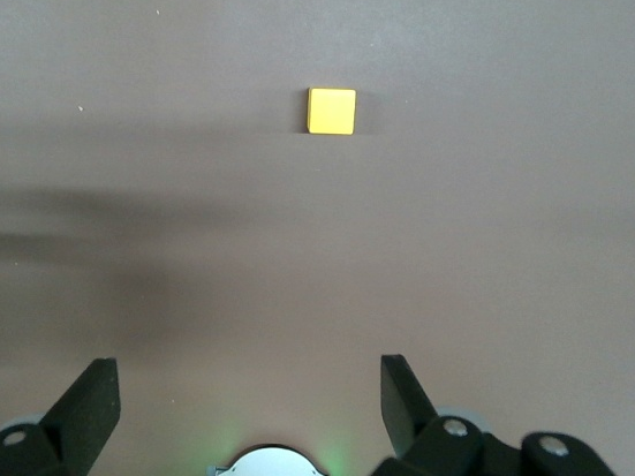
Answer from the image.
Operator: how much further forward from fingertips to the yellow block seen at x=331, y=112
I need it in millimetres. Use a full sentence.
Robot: The along-axis distance from the fingertips to the yellow block seen at x=331, y=112 works out to 374 mm.
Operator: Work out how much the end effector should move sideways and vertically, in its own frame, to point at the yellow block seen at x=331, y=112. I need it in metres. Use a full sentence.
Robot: The alignment correction needed for the yellow block seen at x=331, y=112 in the gripper frame is 0.075 m to the right and 0.121 m up.
